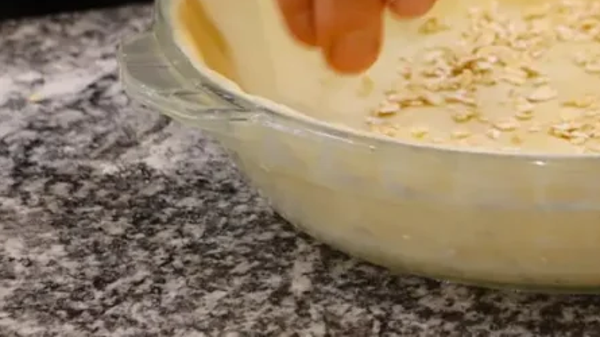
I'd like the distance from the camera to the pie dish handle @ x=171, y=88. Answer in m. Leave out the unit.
0.543
